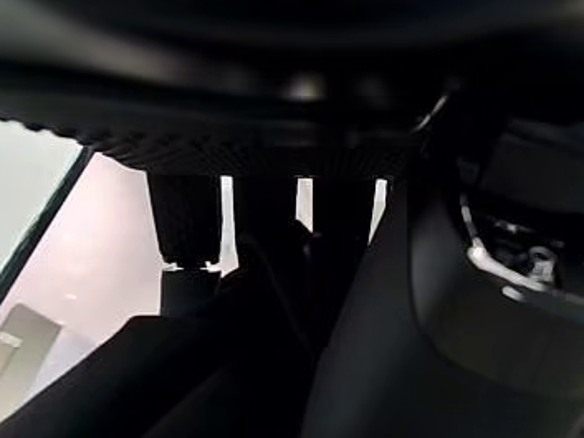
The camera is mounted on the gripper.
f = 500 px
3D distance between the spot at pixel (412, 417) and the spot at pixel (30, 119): 6.2 centimeters
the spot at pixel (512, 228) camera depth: 6.0 centimeters
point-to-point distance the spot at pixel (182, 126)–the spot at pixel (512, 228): 4.3 centimeters
